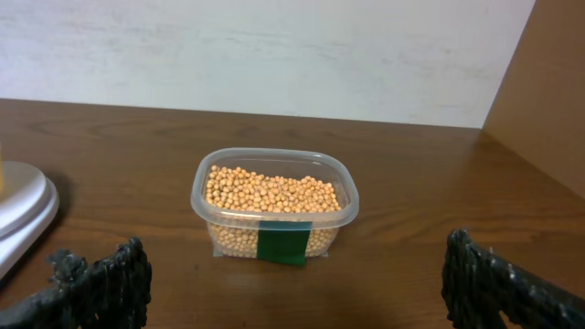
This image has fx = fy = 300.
Prompt: Approach-axis distance from fingertips to the scale seen at (29, 196), please.
Response: That'd be 17.6 centimetres.

Prompt: For alignment with the scale seen at (29, 196), is a left correction of the hand required?
Response: yep

Prompt: Project the fingertip-to-green label seen at (283, 236) vector onto the approach axis: how long is it?
Response: About 14.6 centimetres along the axis.

